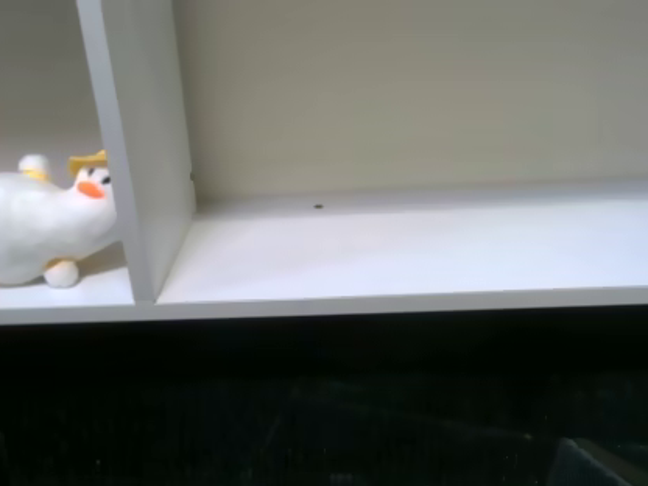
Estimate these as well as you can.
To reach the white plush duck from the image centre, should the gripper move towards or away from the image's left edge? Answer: towards
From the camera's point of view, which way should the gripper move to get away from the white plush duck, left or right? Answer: right
